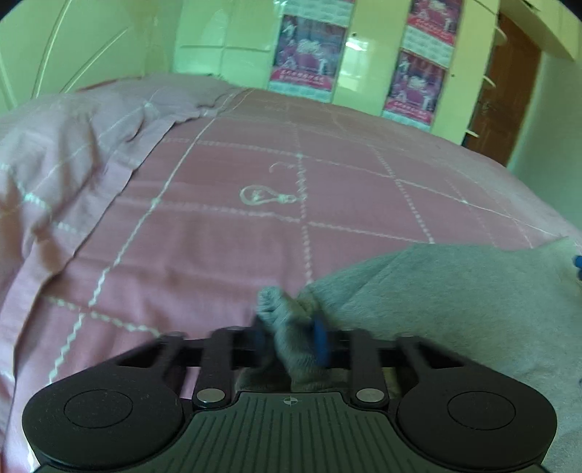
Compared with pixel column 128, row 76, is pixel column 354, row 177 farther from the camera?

No

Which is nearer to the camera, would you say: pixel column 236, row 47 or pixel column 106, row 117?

Pixel column 106, row 117

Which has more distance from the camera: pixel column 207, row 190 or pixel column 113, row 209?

Pixel column 207, row 190

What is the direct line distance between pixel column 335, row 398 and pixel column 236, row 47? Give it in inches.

68.6 inches

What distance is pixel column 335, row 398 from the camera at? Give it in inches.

2.5 inches

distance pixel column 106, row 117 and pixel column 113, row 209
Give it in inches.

7.5 inches

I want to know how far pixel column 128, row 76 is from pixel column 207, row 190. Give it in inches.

37.1 inches

